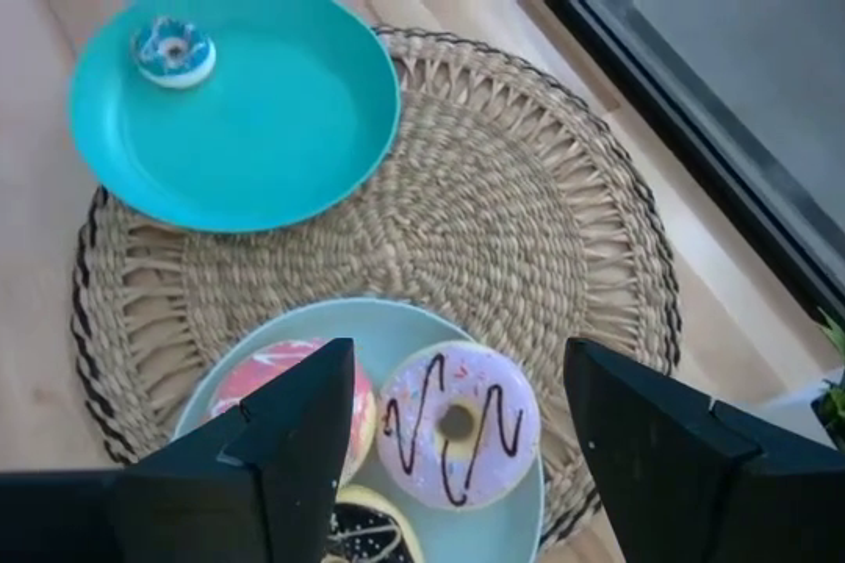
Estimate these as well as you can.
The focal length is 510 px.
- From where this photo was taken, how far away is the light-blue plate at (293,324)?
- 10.8 in
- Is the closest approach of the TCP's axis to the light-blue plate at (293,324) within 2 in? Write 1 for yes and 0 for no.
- 0
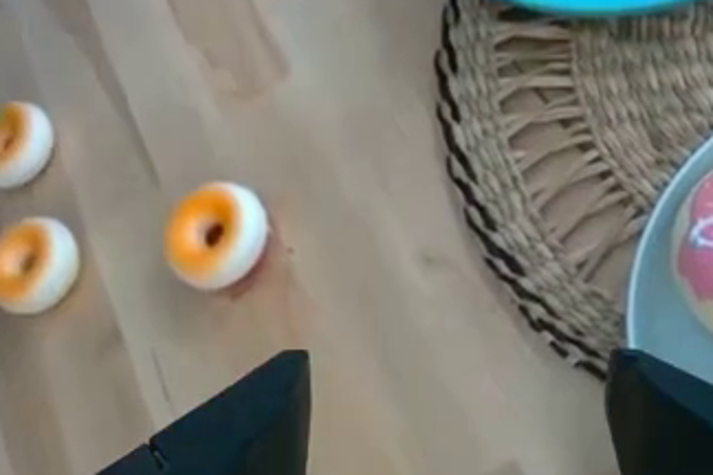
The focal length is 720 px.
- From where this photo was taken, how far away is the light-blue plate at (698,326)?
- 9.6 in
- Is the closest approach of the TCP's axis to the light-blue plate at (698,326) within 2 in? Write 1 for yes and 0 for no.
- 0
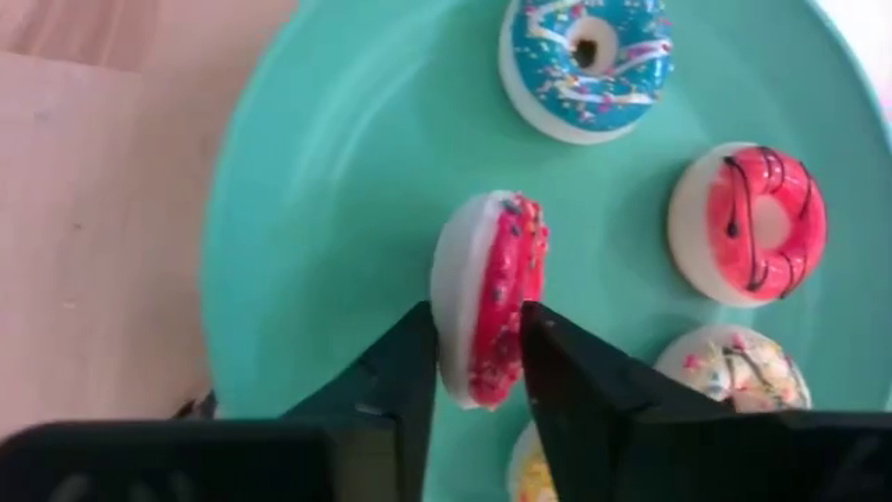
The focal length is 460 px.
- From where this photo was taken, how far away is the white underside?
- 3.7 in
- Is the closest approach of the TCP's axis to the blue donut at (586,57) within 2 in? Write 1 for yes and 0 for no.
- 0
